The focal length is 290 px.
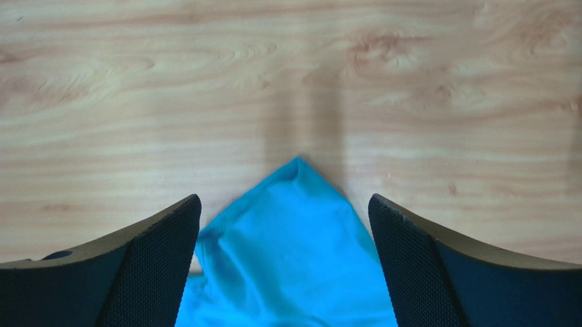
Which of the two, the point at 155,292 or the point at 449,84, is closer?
the point at 155,292

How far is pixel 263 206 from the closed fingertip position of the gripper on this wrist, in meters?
0.090

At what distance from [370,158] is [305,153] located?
5.1 cm

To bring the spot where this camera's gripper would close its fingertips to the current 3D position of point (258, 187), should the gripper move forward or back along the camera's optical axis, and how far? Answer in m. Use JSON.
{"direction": "forward", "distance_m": 0.085}

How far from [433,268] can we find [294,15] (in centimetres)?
19.3

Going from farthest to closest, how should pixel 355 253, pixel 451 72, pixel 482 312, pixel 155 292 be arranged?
pixel 355 253 > pixel 451 72 > pixel 155 292 > pixel 482 312

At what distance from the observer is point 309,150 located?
230mm

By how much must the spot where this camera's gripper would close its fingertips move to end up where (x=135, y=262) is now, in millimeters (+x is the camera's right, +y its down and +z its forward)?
(-44, 12, -65)

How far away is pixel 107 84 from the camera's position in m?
0.227

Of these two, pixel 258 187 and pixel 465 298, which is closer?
pixel 465 298

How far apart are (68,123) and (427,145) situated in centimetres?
28.5

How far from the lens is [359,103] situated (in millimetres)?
222

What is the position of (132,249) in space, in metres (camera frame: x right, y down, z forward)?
(-0.044, 0.025, 0.083)

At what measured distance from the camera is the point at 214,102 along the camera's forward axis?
0.226 metres

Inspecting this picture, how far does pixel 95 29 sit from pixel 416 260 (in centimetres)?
26.2

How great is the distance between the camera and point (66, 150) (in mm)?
238

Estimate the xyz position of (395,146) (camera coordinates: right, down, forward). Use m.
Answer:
(0.084, -0.012, 0.227)

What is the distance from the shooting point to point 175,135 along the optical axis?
232 millimetres

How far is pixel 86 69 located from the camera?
0.226 m

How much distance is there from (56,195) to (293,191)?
200mm

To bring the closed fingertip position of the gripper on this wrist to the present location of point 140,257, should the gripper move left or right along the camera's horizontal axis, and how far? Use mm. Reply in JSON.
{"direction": "left", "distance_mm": 44}

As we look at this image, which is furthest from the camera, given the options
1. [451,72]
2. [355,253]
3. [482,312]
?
[355,253]

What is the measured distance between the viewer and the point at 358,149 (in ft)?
0.748

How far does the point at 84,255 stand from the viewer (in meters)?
0.073

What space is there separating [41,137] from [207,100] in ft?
0.466

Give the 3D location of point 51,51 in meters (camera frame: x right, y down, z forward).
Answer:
(-0.183, -0.086, 0.224)

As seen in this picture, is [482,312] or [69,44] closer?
[482,312]
